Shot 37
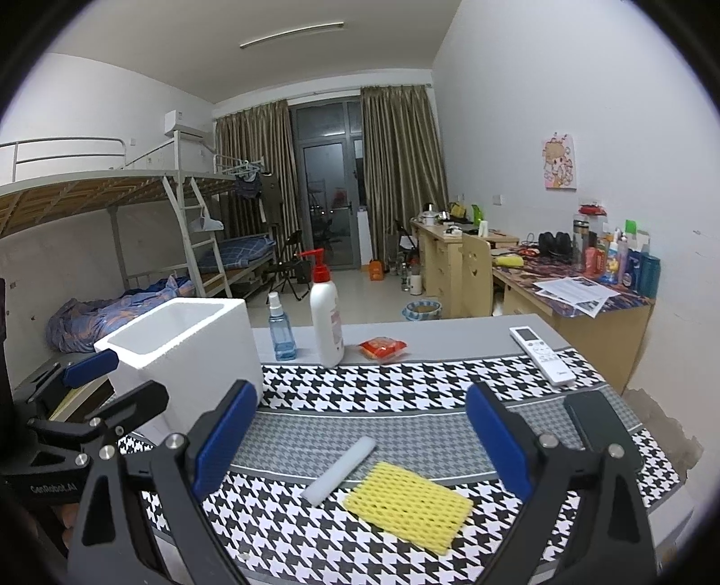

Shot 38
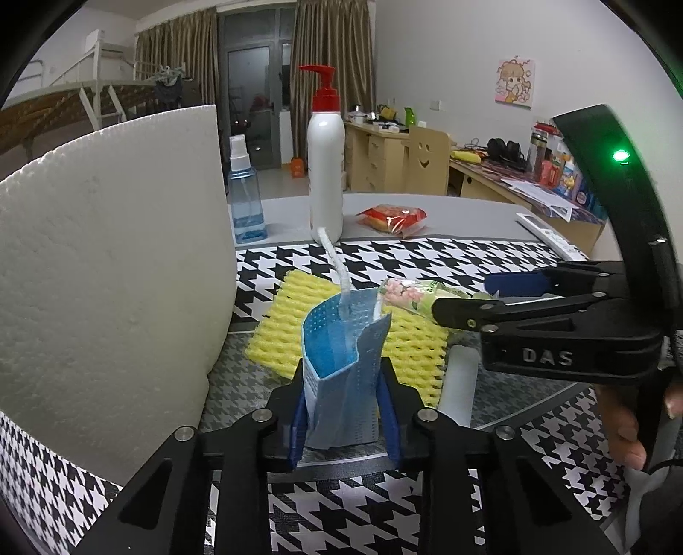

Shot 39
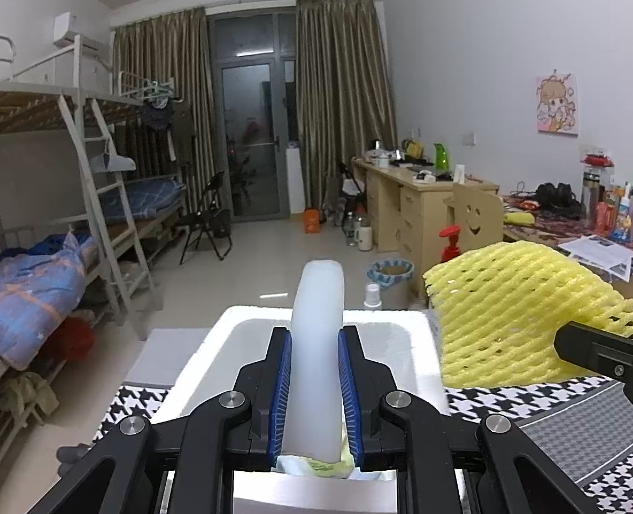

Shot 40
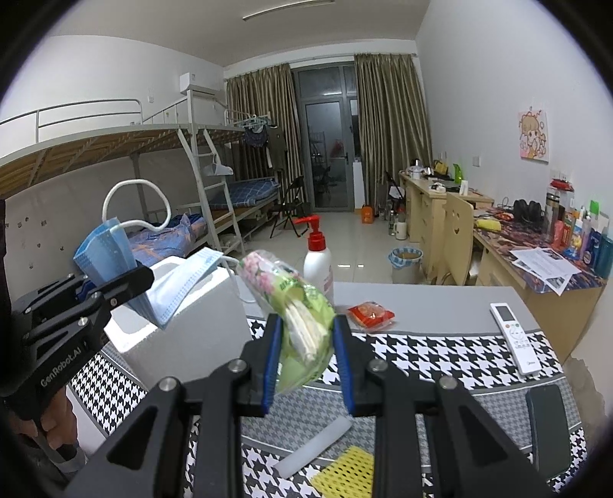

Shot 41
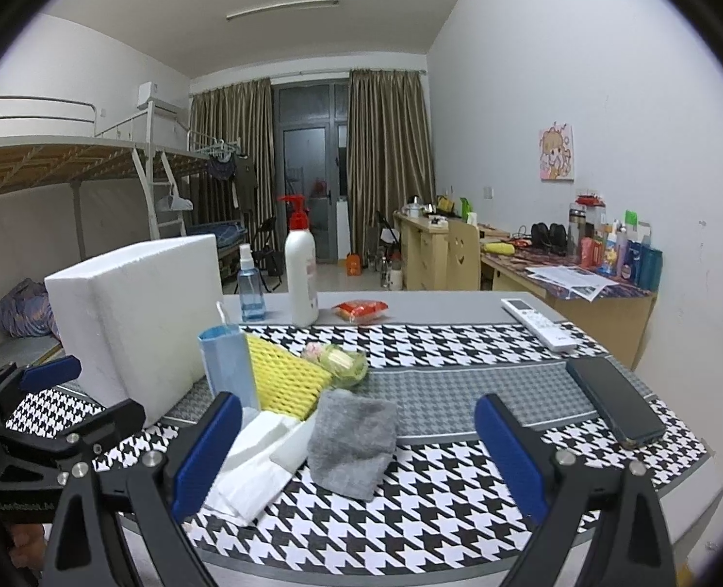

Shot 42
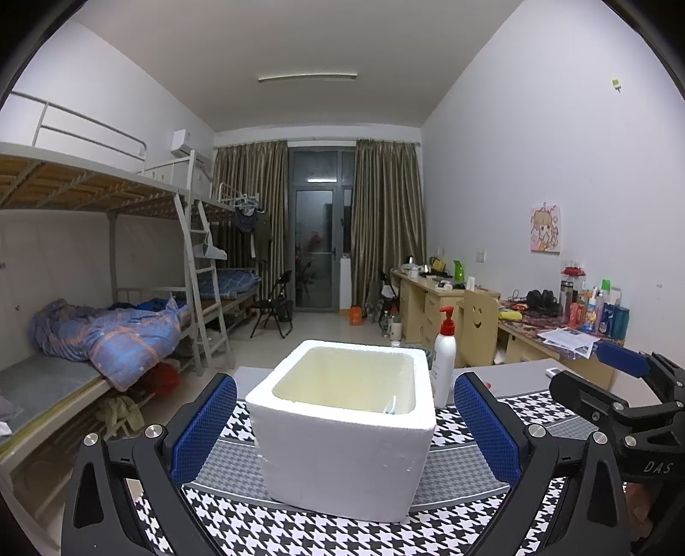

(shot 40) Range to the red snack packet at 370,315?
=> 0.391 meters
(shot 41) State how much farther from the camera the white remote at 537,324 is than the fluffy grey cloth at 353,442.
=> 0.211 meters
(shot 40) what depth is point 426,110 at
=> 2.722 meters
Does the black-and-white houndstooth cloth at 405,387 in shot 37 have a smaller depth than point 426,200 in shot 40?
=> Yep
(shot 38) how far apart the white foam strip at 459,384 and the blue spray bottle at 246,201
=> 0.274 meters
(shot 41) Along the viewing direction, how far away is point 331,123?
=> 3.534 meters
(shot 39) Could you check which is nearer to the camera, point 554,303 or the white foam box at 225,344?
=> Point 554,303
